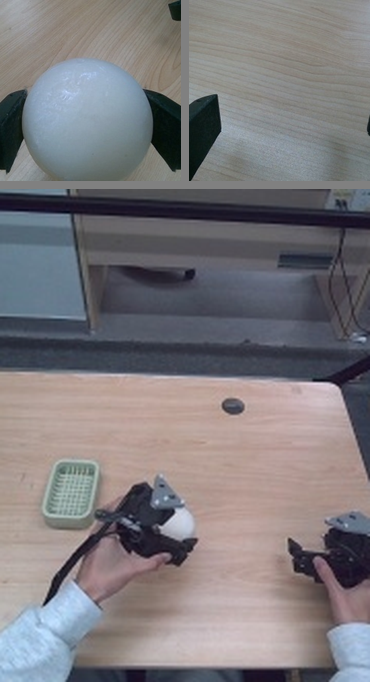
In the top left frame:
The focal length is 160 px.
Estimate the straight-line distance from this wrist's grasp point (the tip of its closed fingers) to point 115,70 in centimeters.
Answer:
3.9

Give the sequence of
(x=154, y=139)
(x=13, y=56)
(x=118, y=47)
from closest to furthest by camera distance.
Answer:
(x=154, y=139) → (x=13, y=56) → (x=118, y=47)

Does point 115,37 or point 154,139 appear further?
point 115,37

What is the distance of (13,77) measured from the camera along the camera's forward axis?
0.614 feet

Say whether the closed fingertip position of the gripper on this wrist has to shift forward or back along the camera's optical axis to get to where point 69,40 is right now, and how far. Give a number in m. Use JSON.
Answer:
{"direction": "forward", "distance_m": 0.108}

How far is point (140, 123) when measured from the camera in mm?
76

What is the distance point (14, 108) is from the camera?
7.2 cm

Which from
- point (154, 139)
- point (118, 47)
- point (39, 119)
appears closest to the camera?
point (39, 119)

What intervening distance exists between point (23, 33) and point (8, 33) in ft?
0.067

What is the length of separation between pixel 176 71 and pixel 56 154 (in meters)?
0.200

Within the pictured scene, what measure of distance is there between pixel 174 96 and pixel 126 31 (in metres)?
0.108

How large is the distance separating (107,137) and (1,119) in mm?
44

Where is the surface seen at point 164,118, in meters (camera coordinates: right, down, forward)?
(0.034, 0.013, 0.082)

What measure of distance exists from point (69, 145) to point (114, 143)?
1.9 centimetres

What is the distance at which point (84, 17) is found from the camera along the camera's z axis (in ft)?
0.798

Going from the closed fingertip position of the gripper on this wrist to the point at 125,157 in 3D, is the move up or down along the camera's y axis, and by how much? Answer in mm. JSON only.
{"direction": "down", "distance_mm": 22}

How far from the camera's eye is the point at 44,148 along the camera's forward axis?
0.219 feet

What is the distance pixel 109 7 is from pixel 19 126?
240 millimetres

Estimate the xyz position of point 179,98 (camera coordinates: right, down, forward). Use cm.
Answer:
(9.9, 0.9, 20.2)

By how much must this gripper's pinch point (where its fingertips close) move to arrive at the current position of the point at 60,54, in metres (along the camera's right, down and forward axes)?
(-0.033, -0.054, 0.097)

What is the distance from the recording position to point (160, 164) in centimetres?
16.6

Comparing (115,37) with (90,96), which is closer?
(90,96)

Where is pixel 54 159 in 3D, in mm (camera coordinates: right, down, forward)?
(-15, 29, 66)

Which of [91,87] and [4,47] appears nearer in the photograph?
[91,87]

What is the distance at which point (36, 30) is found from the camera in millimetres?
223

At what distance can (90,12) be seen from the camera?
249 mm

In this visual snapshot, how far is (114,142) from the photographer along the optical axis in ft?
0.226
